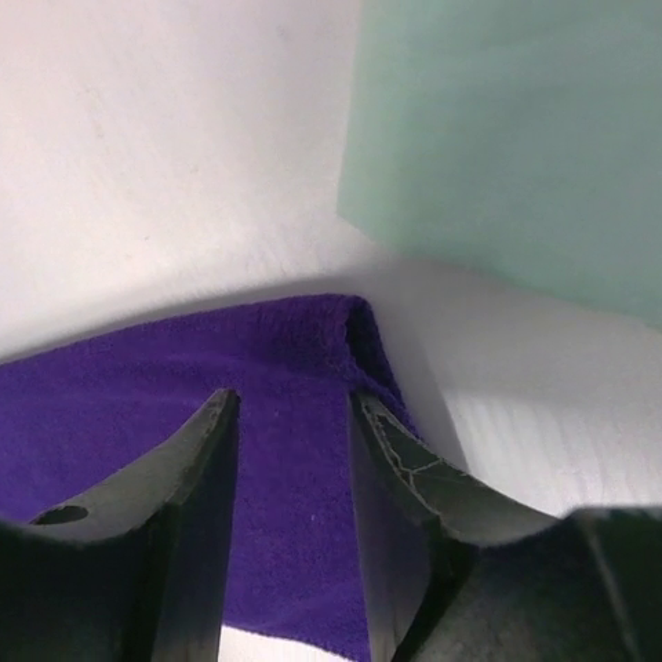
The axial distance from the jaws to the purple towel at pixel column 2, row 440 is seven centimetres.
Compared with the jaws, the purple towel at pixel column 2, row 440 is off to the left.
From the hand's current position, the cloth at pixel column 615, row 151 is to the right.
